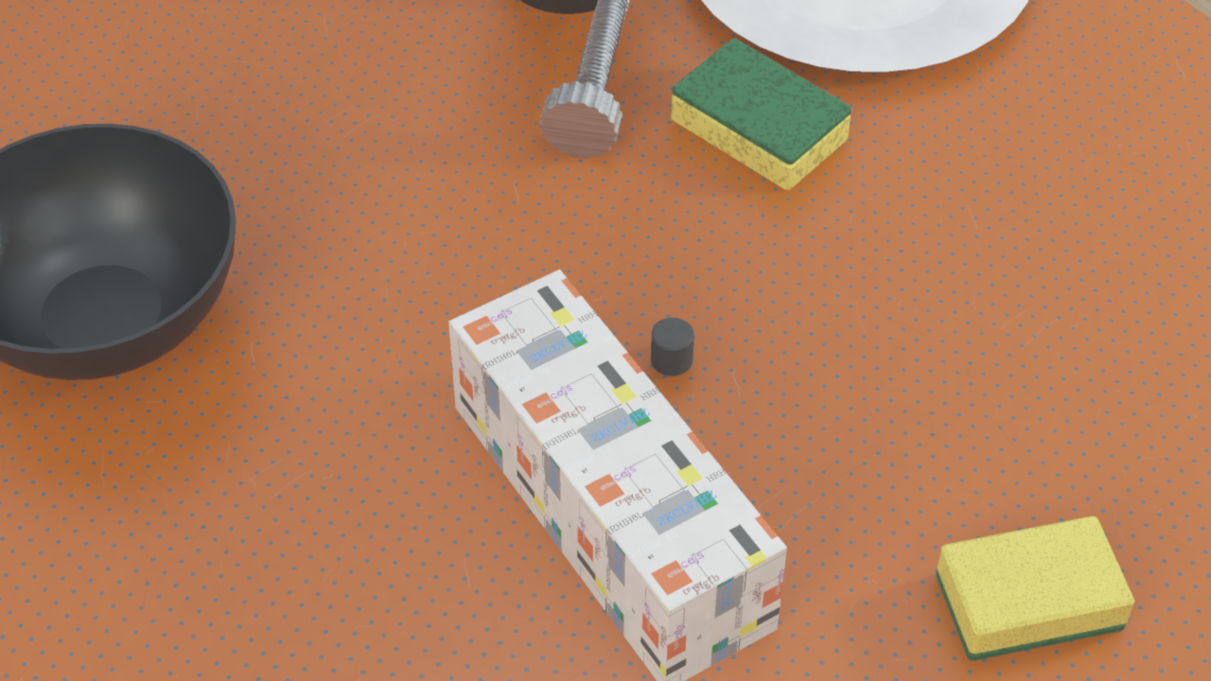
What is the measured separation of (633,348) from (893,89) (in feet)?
0.88

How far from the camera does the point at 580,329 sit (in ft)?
3.77

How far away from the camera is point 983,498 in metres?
1.18

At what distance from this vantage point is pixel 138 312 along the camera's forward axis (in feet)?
4.11

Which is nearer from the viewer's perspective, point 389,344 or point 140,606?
point 140,606

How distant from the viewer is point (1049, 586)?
110.7 cm

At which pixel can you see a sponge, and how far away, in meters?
(761,113), 1.321 meters

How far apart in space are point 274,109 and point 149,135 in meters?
0.13

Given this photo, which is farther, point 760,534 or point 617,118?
point 617,118

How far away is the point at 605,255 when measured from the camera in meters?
1.29

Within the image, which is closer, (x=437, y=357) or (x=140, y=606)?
(x=140, y=606)

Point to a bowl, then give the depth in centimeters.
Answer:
(107, 248), 127.9 centimeters

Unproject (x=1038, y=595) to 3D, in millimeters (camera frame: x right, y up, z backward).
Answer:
(219, -129, -1103)

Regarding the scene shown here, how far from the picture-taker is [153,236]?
1.28m

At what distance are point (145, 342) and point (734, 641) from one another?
0.35 meters

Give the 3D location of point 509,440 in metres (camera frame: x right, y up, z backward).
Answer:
(-0.051, -0.053, -1.150)

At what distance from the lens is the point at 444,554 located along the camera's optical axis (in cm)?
115.2

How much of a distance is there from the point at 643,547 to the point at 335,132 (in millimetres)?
412

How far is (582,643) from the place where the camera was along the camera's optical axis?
111.7 centimetres
